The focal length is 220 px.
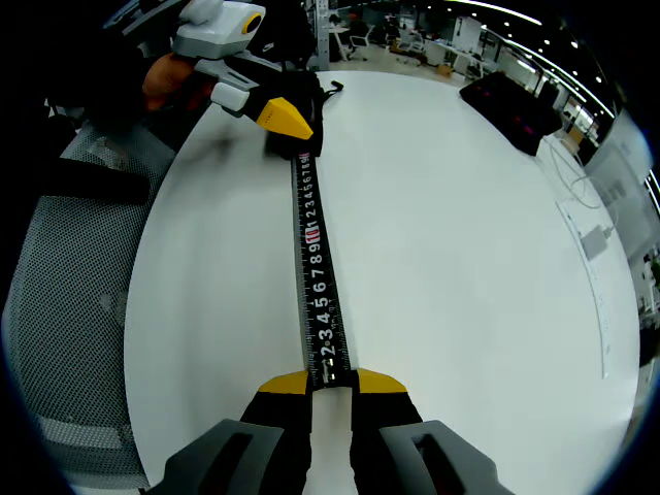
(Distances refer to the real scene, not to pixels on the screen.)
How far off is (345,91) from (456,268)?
32.9 cm

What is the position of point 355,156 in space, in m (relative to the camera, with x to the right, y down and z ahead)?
(0.025, -0.110, 0.205)

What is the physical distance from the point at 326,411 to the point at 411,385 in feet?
0.188

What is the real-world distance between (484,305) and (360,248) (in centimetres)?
11.0

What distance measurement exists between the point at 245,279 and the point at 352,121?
0.751 ft

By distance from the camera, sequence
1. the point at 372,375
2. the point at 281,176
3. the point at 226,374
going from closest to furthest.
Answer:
the point at 372,375
the point at 226,374
the point at 281,176

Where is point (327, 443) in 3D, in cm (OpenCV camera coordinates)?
(-0.2, 11.5, 10.4)

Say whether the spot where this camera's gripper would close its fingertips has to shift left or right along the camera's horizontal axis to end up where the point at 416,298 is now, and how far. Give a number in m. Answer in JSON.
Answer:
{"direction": "right", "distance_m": 0.055}

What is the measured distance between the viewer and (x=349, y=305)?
14.3cm

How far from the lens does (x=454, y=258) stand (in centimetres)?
15.5

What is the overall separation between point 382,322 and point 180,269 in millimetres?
168

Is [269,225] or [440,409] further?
[269,225]

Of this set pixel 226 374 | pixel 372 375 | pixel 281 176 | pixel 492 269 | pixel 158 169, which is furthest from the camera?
pixel 158 169

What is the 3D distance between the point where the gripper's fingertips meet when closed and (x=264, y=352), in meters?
0.048

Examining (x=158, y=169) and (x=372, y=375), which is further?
(x=158, y=169)

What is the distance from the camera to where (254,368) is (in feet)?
0.415

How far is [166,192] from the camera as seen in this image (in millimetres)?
204

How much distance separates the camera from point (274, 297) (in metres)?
0.147

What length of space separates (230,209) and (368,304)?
0.146 metres

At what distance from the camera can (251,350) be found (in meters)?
0.132

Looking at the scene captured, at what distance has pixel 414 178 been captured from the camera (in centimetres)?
19.0

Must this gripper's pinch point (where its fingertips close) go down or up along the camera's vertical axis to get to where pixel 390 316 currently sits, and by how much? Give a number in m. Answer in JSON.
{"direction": "up", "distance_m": 0.027}

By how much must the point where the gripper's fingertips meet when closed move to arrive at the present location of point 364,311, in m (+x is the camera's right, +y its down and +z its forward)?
(0.018, -0.030, 0.016)

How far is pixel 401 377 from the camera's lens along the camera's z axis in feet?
0.400

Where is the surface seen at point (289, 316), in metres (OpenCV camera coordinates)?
(-0.028, 0.035, 0.142)

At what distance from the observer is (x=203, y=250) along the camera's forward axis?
0.166 m

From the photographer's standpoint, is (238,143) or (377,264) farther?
(238,143)
